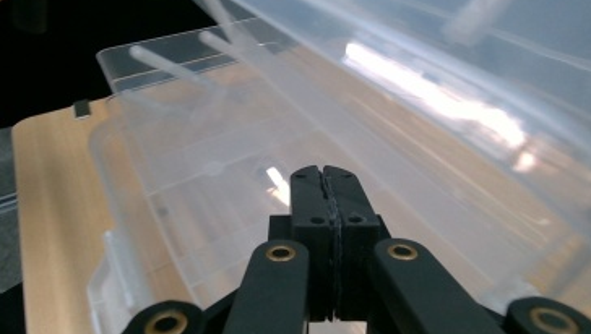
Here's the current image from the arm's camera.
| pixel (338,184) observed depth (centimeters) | 10.0 |
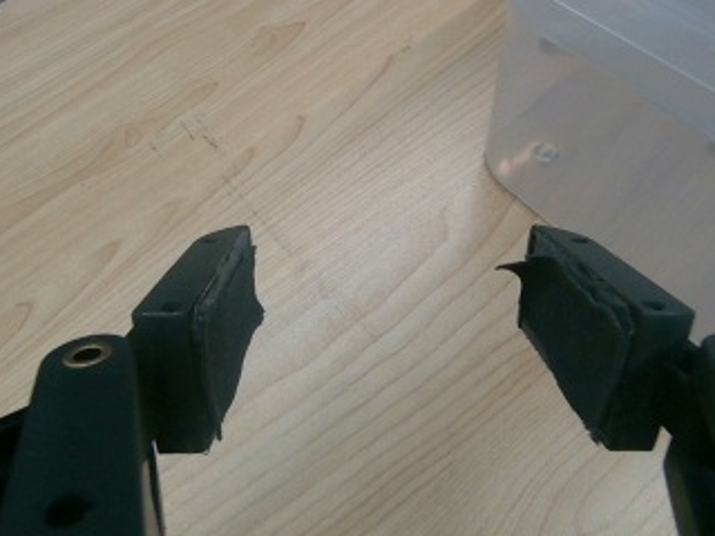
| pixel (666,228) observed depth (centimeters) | 16.9 |
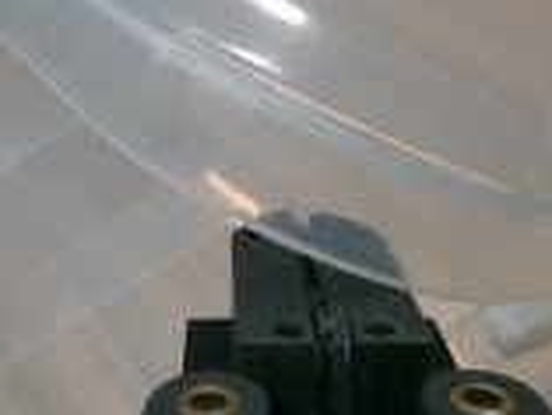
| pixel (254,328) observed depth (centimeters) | 8.1 |
